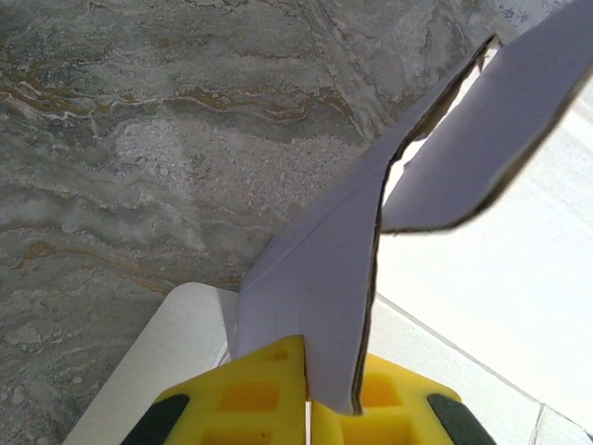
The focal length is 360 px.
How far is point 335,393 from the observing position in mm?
63

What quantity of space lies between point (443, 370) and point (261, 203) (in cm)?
15.1

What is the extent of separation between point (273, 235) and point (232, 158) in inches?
2.02

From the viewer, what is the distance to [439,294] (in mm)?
232

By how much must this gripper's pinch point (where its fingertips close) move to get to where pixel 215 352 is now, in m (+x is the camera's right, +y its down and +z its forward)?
(-0.040, 0.024, 0.071)

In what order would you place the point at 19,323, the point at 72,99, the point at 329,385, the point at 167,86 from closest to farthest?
1. the point at 329,385
2. the point at 19,323
3. the point at 72,99
4. the point at 167,86

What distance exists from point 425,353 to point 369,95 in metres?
0.195

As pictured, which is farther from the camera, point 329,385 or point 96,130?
point 96,130

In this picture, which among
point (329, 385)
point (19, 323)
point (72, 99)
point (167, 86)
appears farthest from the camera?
point (167, 86)

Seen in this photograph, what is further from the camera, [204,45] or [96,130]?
[204,45]

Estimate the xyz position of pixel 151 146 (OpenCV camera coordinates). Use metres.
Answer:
(-0.078, -0.040, 0.189)

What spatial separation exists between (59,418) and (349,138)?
22.2cm

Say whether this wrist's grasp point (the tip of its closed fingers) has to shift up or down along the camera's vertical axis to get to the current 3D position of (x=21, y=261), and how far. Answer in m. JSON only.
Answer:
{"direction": "up", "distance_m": 0.019}

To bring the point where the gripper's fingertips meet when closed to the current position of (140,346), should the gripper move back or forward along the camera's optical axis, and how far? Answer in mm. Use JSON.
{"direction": "forward", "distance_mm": 61}

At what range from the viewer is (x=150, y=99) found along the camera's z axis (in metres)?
0.199

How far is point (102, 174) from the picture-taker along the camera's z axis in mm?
173

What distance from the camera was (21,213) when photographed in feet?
0.497

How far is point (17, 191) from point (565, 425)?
14.12 inches

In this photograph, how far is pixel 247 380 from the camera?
0.229ft

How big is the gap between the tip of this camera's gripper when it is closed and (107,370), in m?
0.098

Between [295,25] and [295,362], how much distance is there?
10.82 inches

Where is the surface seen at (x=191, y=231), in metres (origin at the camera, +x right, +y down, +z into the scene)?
(-0.055, 0.004, 0.183)

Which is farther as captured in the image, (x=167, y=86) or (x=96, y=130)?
(x=167, y=86)

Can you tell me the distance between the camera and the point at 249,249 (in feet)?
0.634

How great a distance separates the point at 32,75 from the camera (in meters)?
0.175

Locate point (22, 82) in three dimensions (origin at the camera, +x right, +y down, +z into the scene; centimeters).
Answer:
(-13.3, -6.7, 17.1)

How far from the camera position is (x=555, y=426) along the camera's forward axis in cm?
24.9
